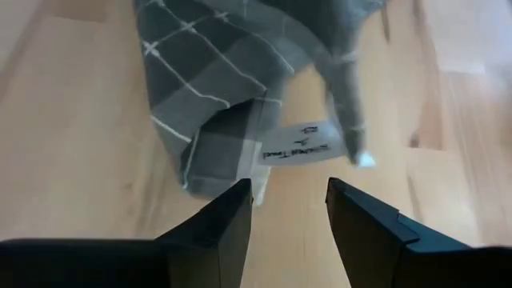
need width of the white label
28 millimetres
